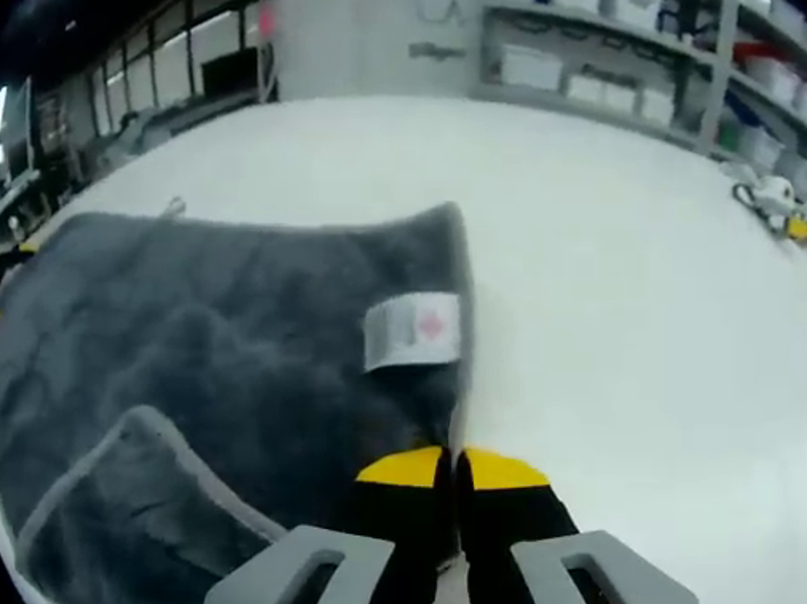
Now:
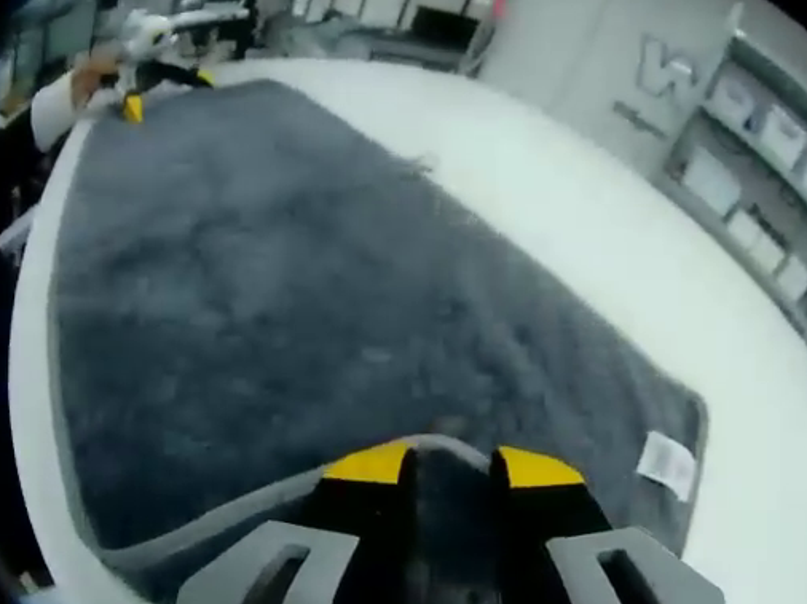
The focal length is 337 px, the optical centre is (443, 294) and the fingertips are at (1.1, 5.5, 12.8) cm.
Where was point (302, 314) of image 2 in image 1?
[86, 377]
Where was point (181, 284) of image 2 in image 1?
[31, 399]
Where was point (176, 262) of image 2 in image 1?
[28, 387]
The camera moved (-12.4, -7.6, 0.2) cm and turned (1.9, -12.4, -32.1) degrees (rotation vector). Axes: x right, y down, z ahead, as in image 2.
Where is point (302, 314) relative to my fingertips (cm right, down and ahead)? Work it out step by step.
Same point in image 1: (86, 377)
Lens distortion: too large to triangulate
Depth ~ 15.7 cm
Right of the camera ~ -7.0 cm
Down from the camera ~ 1.0 cm
Offset = (right, down, depth) - fingertips = (-7.0, 1.0, 15.7) - (1.1, 5.5, 12.8) = (-8.1, -4.5, 2.9) cm
Would the fingertips close on that exact spot? no
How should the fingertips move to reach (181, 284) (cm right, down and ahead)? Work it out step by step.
Same point in image 1: (31, 399)
Lens distortion: too large to triangulate
Depth ~ 14.0 cm
Right of the camera ~ -14.0 cm
Down from the camera ~ -0.5 cm
Offset = (right, down, depth) - fingertips = (-14.0, -0.5, 14.0) - (1.1, 5.5, 12.8) = (-15.1, -6.0, 1.2) cm
Would the fingertips close on that exact spot? no
